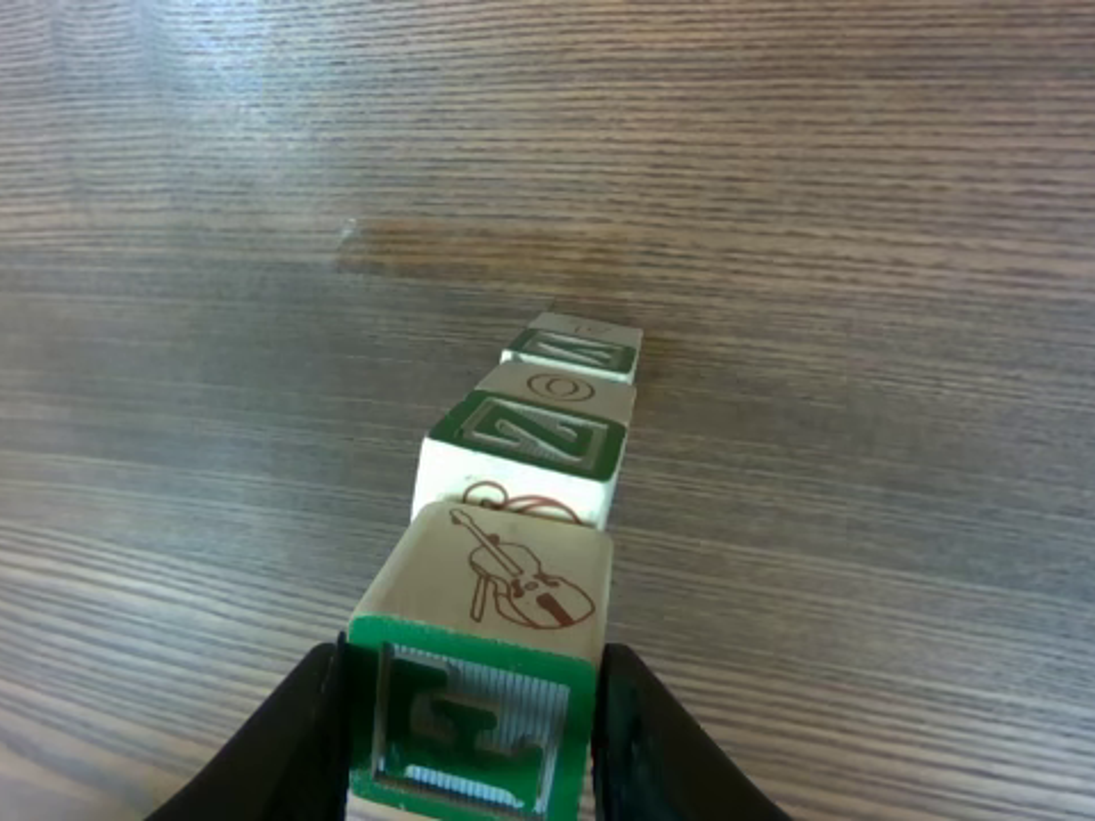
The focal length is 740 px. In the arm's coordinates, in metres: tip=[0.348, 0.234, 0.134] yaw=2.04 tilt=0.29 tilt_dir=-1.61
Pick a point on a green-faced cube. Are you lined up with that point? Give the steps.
Green-faced cube: pixel (477, 619)
Spot straight below the gripper: (472, 680)
Error right in the picture ≈ 0.001 m
Error up in the picture ≈ 0.011 m
Picture right, in the arm's axes = (cos(yaw), sin(yaw)) = (cos(2.04), sin(2.04)) = (-0.452, 0.892)
Picture up, in the arm's axes = (-sin(yaw), cos(yaw)) = (-0.892, -0.452)
Move = error right × picture right + error up × picture up = 0.001 × (-0.452, 0.892) + 0.011 × (-0.892, -0.452) = (-0.010, -0.004) m
New position = tip + move = (0.348, 0.234) + (-0.010, -0.004) = (0.338, 0.230) m
Distance to move = √((-0.010)² + (-0.004)²) = 0.011 m
Lined up (within 0.02 m)? 0.011 < 0.02, so yes
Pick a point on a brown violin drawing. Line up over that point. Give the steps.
Brown violin drawing: pixel (539, 600)
Spot straight below the gripper: (472, 680)
Error right in the picture ≈ 0.008 m
Error up in the picture ≈ 0.011 m
Picture right, in the arm's axes = (cos(yaw), sin(yaw)) = (cos(2.04), sin(2.04)) = (-0.452, 0.892)
Picture up, in the arm's axes = (-sin(yaw), cos(yaw)) = (-0.892, -0.452)
Move = error right × picture right + error up × picture up = 0.008 × (-0.452, 0.892) + 0.011 × (-0.892, -0.452) = (-0.013, 0.002) m
New position = tip + move = (0.348, 0.234) + (-0.013, 0.002) = (0.335, 0.236) m
Distance to move = √((-0.013)² + 0.002²) = 0.013 m
Lined up already (within 0.02 m)? 0.013 < 0.02, so yes
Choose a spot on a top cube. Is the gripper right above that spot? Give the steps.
Top cube: pixel (576, 343)
Spot straight below the gripper: (472, 680)
Error right in the picture ≈ -0.003 m
Error up in the picture ≈ 0.024 m
Picture right, in the arm's axes = (cos(yaw), sin(yaw)) = (cos(2.04), sin(2.04)) = (-0.452, 0.892)
Picture up, in the arm's axes = (-sin(yaw), cos(yaw)) = (-0.892, -0.452)
Move = error right × picture right + error up × picture up = -0.003 × (-0.452, 0.892) + 0.024 × (-0.892, -0.452) = (-0.020, -0.014) m
New position = tip + move = (0.348, 0.234) + (-0.020, -0.014) = (0.328, 0.220) m
Distance to move = √((-0.020)² + (-0.014)²) = 0.024 m
Lined up (within 0.02 m)? 0.024 ≥ 0.02, so no
